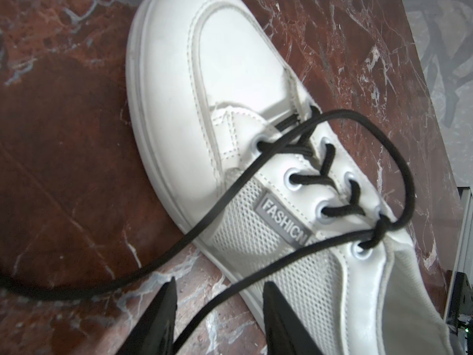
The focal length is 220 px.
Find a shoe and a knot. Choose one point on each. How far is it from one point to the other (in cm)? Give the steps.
Shoe: pixel (217, 96), depth ≈ 9.1 cm
Knot: pixel (384, 224), depth ≈ 9.4 cm
Difference across the image ≈ 8.6 cm
Depth difference = 9.4 - 9.1 = 0.3 cm
Straight-line distance = √(difference across the image² + depth difference²) = √(8.6² + 0.3²) = 8.6 cm
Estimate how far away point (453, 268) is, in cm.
38.6
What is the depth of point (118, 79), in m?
0.114
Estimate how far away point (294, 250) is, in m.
0.093
